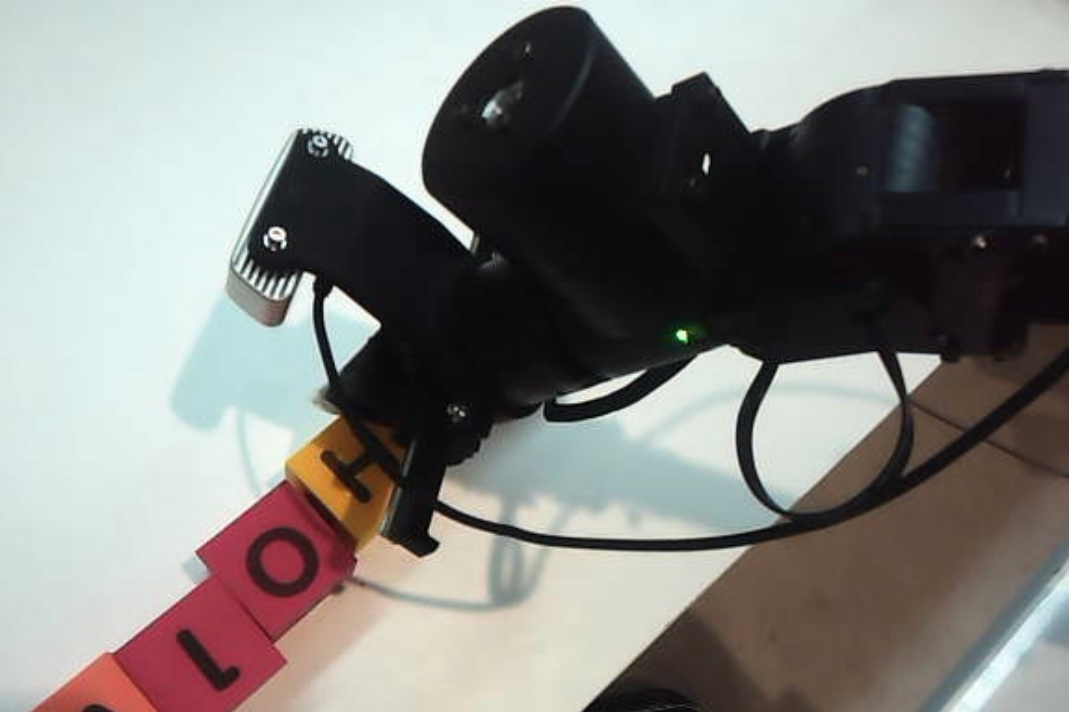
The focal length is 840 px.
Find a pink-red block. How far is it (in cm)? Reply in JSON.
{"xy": [281, 556], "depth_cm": 38.0}
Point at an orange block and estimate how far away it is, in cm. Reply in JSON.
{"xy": [335, 469], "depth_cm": 39.4}
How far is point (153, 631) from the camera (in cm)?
36.2
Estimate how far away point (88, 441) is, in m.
0.43
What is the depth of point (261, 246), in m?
0.30
